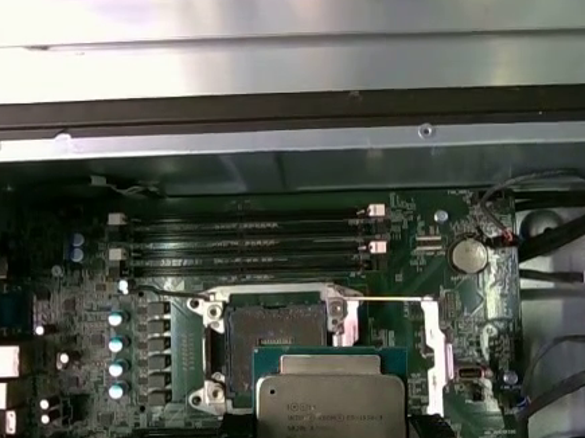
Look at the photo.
Question: Say which is nearer to the lens: pixel (x=451, y=97) or pixel (x=270, y=176).
Answer: Pixel (x=451, y=97)

Question: distance from camera to pixel (x=478, y=261)?
Answer: 304 millimeters

Question: Which has the larger distance to the camera, pixel (x=558, y=93) or pixel (x=355, y=184)?
Answer: Pixel (x=355, y=184)

Question: Camera distance of pixel (x=49, y=27)?
Answer: 351 millimeters

Question: Depth reading at pixel (x=19, y=90)?
Answer: 346 millimeters

Question: Please give distance of pixel (x=355, y=184) from pixel (x=49, y=27).
Answer: 228 millimeters

Question: What's the distance between pixel (x=270, y=176) and pixel (x=478, y=261)?
Answer: 131 millimeters

